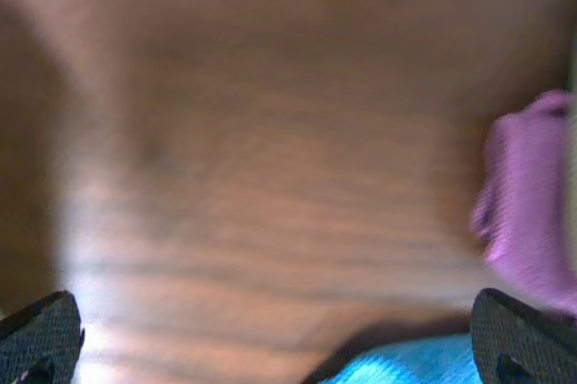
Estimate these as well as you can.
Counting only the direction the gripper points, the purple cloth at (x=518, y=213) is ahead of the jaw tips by 0.08 m.
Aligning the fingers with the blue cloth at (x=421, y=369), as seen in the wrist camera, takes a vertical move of 0.08 m down.
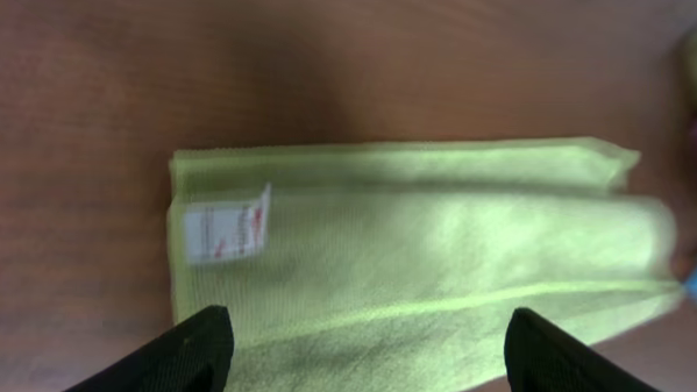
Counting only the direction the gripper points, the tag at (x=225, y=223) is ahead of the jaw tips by 0.07 m.
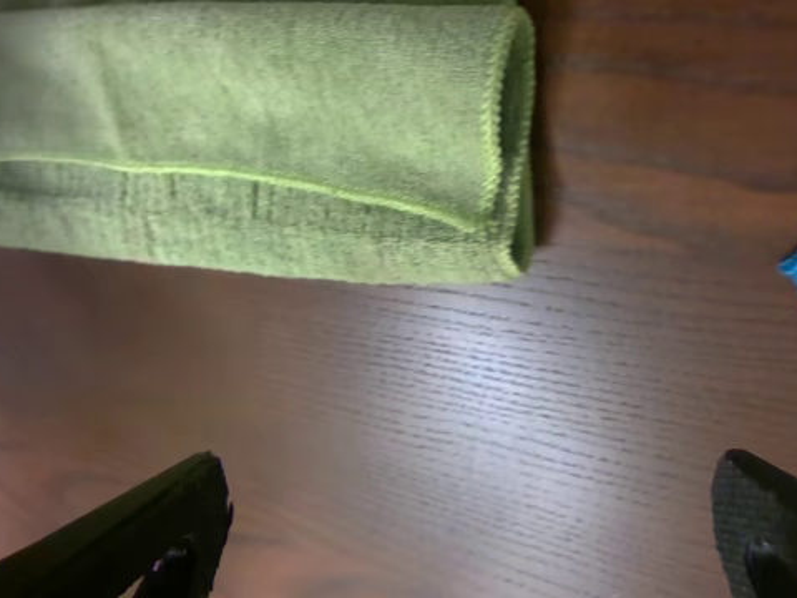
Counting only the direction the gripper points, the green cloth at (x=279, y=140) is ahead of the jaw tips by 0.13 m.
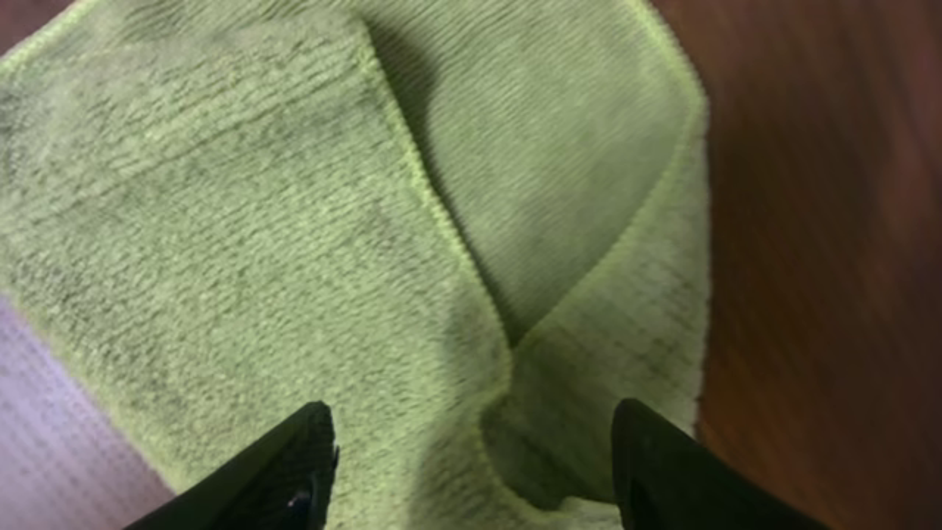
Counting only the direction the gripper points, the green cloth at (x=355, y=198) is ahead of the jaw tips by 0.06 m.
